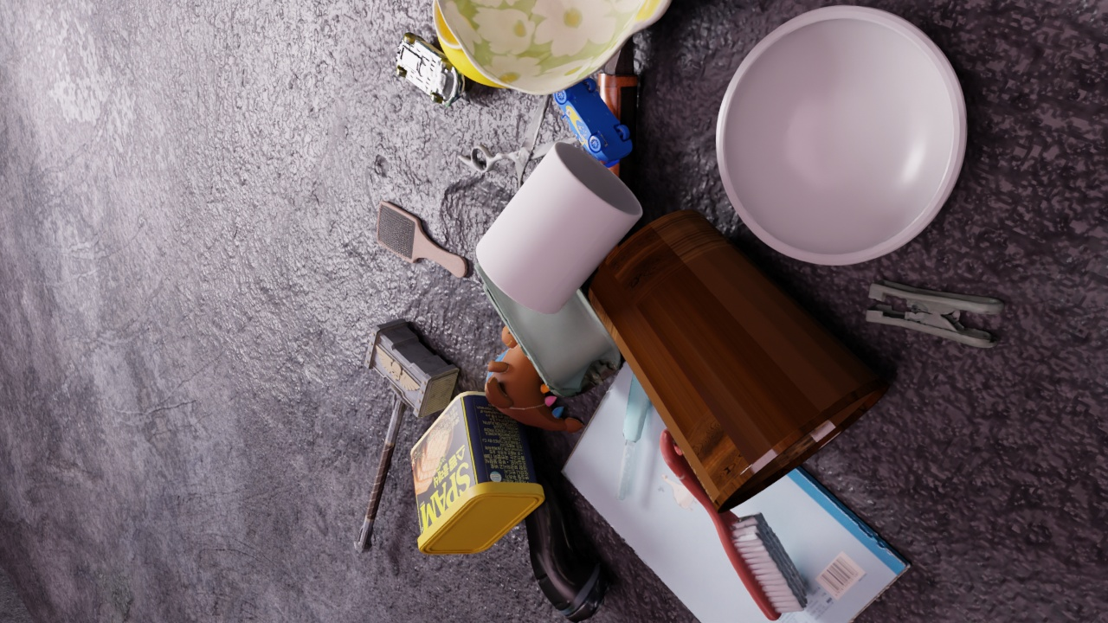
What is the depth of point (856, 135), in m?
0.461
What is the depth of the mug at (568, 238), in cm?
55.0
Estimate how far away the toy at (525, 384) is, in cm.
70.8
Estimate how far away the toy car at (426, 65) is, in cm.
71.5
